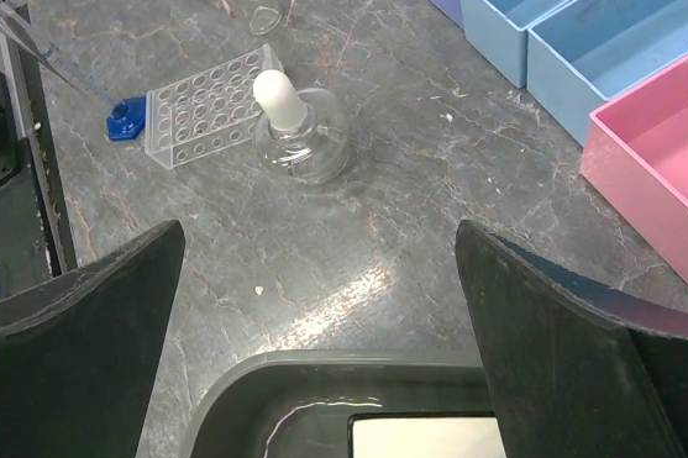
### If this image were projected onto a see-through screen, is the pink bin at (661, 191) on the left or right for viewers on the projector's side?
right

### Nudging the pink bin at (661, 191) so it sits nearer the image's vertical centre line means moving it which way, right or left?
left

